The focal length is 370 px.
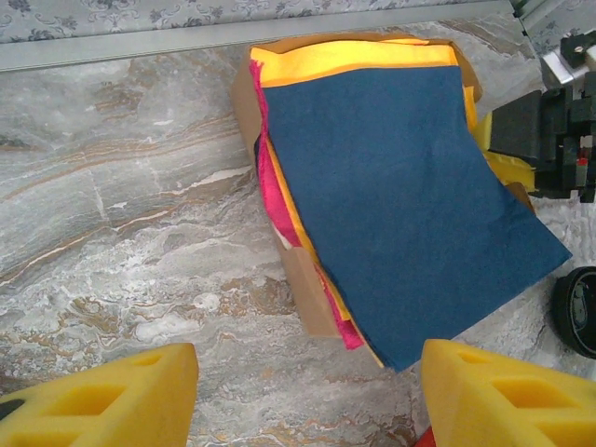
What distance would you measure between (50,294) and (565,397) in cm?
25.5

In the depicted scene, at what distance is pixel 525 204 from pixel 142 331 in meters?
0.320

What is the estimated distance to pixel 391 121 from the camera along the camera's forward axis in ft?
0.930

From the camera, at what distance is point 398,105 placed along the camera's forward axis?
0.949 ft

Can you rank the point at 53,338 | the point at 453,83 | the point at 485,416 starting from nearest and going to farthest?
the point at 485,416 < the point at 53,338 < the point at 453,83

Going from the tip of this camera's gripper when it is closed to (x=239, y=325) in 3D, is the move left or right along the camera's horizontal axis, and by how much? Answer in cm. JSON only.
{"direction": "left", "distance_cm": 4.5}

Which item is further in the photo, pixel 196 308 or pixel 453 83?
pixel 453 83

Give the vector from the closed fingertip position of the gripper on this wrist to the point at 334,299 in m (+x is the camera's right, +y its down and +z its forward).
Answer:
(0.019, 0.012, 0.134)

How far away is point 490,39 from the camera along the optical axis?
1.459ft

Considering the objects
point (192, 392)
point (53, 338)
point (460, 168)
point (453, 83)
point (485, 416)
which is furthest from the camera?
point (453, 83)

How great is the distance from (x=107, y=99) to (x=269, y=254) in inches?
6.41

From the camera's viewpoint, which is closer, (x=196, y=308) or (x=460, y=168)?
(x=196, y=308)

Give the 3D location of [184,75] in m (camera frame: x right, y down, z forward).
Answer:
(-0.093, -0.117, 0.288)

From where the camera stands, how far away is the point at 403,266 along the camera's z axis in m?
0.249

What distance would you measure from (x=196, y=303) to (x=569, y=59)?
1.163 ft

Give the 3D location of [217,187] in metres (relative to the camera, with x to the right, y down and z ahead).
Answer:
(-0.064, -0.027, 0.275)

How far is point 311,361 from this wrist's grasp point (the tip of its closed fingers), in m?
0.187

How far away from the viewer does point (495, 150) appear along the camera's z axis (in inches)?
11.59

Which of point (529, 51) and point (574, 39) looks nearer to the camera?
point (574, 39)

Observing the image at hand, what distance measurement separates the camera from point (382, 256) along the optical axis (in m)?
0.248

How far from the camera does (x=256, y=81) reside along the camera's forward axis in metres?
0.245

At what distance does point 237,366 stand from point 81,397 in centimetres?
19.0

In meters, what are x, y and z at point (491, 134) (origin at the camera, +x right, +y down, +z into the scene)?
(0.156, -0.074, 0.300)

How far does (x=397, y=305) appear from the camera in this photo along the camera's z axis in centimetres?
23.1

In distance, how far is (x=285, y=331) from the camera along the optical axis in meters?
0.267

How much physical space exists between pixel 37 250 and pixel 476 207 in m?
0.314

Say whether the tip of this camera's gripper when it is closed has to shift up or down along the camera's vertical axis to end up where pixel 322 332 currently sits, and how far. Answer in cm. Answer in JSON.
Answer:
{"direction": "down", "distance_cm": 3.9}
